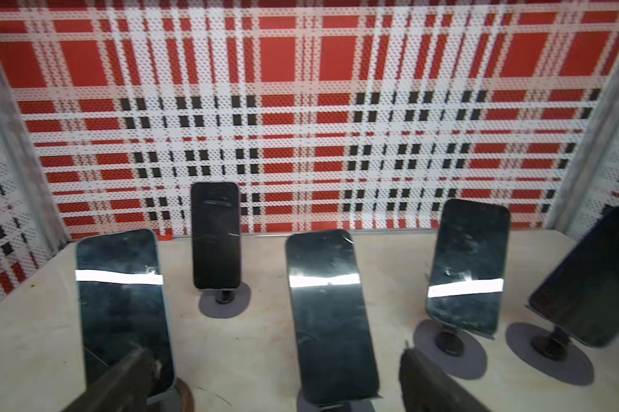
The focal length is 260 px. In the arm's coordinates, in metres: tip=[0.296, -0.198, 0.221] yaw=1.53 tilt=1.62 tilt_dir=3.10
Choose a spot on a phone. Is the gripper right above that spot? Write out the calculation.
Phone: pixel (330, 315)
Spot straight below the gripper: below the picture
Offset right in the picture ≈ 0.058 m
Offset up in the picture ≈ 0.128 m
Picture right, in the arm's axes = (cos(yaw), sin(yaw)) = (cos(1.53), sin(1.53)) = (0.041, 0.999)
Picture up, in the arm's axes = (-sin(yaw), cos(yaw)) = (-0.999, 0.041)
Move = offset right × picture right + offset up × picture up = 0.058 × (0.041, 0.999) + 0.128 × (-0.999, 0.041) = (-0.125, 0.063) m
Goal = tip + move = (0.296, -0.198) + (-0.125, 0.063) = (0.171, -0.135) m
Distance to move = √((-0.125)² + 0.063²) = 0.140 m
Lined up (within 0.02 m)? 0.140 ≥ 0.02, so no
